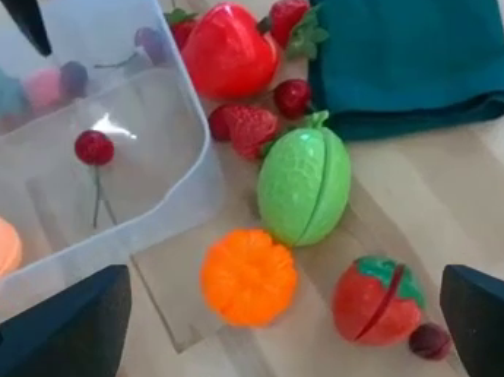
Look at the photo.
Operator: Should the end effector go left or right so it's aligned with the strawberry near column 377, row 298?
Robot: right
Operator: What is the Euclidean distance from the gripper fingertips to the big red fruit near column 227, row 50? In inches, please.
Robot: 8.1in
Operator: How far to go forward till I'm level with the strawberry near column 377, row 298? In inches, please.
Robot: 4.0in
